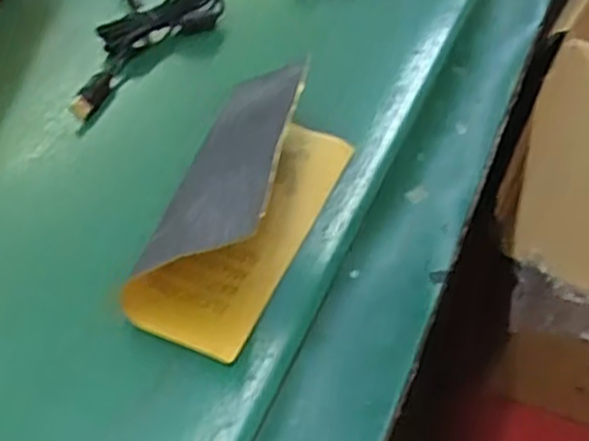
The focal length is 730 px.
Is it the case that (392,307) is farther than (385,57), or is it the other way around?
(385,57)

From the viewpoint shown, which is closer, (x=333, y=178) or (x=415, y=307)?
(x=415, y=307)

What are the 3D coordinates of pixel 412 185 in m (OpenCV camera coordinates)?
(0.068, -0.020, 0.436)

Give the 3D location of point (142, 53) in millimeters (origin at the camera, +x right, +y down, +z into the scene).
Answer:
(-114, -126, 546)

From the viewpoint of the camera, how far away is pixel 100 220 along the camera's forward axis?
0.608m

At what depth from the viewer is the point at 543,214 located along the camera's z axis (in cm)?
63.3

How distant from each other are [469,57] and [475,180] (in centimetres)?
11.6

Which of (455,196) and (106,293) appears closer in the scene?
(455,196)

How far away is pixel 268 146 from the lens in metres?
0.382

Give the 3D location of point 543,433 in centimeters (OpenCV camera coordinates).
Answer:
(26.6, 23.0, 81.6)

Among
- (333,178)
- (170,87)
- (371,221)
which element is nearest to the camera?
(371,221)

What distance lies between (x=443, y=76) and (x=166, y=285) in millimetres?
246

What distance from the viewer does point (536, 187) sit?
619 mm

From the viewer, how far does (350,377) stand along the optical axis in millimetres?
346

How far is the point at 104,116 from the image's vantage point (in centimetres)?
52.7

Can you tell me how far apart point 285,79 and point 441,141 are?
105 mm

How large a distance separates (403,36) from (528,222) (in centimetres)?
20.1

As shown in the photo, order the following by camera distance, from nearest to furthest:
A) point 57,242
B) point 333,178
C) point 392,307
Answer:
point 392,307 → point 333,178 → point 57,242

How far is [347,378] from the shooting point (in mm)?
345

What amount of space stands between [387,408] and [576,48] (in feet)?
1.160

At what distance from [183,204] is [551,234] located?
15.15 inches

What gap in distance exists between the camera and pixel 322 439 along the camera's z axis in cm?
32.5

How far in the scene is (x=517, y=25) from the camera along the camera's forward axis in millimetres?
557
